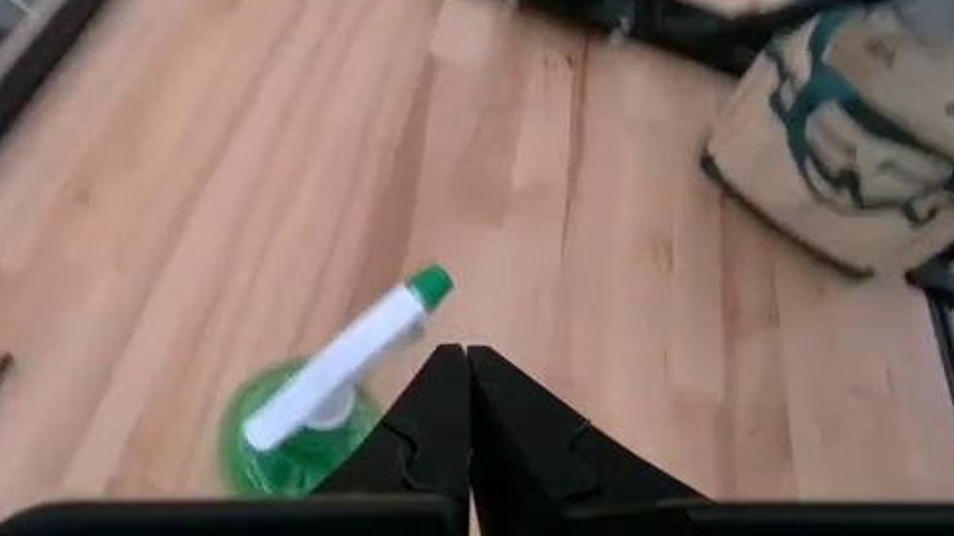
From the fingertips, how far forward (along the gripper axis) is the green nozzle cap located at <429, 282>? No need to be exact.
13 cm or so.
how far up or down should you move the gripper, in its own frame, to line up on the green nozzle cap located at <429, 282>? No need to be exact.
The gripper should go 3 cm down.
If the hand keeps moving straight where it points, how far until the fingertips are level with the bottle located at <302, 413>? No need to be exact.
Something like 10 cm.
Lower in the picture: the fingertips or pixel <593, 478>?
Pixel <593, 478> is lower in the picture.
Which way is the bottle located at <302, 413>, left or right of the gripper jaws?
Left for the bottle located at <302, 413>.
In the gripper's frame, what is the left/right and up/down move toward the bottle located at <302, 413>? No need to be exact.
Move 5 cm left and 7 cm down.
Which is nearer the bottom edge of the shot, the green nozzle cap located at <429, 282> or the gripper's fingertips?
The gripper's fingertips are nearer the bottom of the shot than the green nozzle cap located at <429, 282>.
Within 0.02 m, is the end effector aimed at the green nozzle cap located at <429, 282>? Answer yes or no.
no
